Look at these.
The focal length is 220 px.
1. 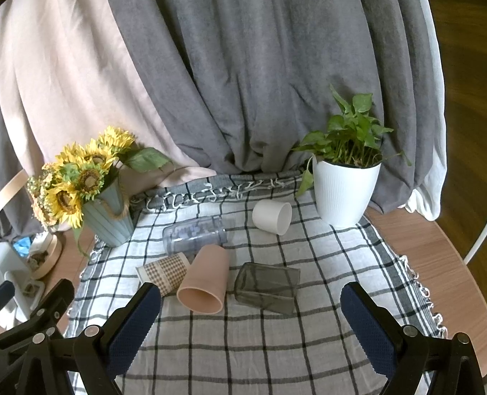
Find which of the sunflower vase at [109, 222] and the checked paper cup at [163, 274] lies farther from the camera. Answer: The sunflower vase is deeper.
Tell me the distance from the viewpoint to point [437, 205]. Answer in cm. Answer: Roughly 39.0 cm.
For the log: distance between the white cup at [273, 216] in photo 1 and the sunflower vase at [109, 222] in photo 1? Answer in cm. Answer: Somewhere around 37.1 cm.
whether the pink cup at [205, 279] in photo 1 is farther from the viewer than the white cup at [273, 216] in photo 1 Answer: no
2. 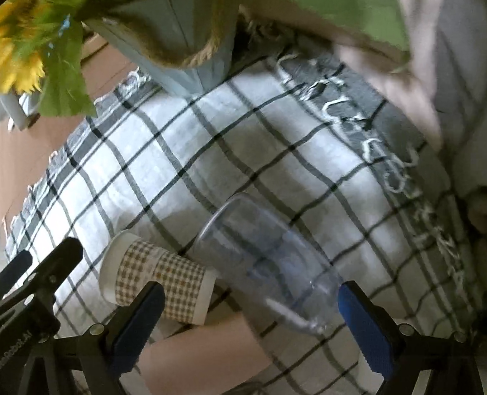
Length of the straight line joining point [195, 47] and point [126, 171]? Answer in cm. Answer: Best guess: 15.6 cm.
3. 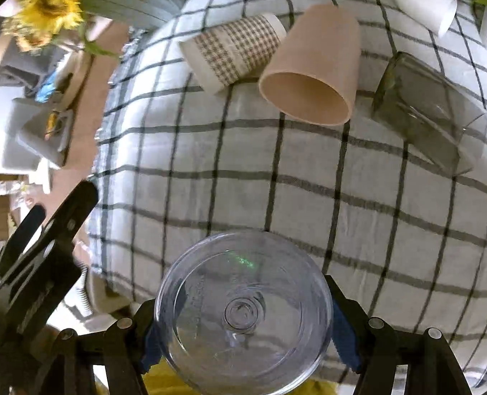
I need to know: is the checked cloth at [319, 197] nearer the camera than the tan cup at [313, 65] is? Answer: no
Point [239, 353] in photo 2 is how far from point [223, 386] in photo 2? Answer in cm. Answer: I'd say 4.0 cm.
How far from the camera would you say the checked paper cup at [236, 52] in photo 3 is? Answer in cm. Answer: About 16.5 cm from the camera.
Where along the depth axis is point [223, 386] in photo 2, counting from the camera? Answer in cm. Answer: It's about 13.3 cm away.
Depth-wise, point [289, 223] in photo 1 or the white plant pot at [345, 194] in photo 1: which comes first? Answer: The white plant pot at [345, 194] in photo 1 is closest.
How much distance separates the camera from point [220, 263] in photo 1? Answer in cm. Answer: It's roughly 34.8 cm from the lens.
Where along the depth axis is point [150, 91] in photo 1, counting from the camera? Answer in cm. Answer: Around 48.6 cm.
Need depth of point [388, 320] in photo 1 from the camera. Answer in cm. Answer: 6.3 cm from the camera.
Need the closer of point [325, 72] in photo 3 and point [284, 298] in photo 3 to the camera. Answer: Point [284, 298] in photo 3 is in front.
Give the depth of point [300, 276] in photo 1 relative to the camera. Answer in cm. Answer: Looks like 36.1 cm.
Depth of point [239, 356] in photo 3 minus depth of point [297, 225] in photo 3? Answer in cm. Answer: -11.6 cm.
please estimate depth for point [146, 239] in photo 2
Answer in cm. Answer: Somewhere near 21.4 cm.
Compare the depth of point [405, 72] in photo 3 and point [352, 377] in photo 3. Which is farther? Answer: Point [352, 377] in photo 3 is farther.
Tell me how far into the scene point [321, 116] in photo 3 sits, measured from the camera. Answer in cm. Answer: I'd say 17.6 cm.
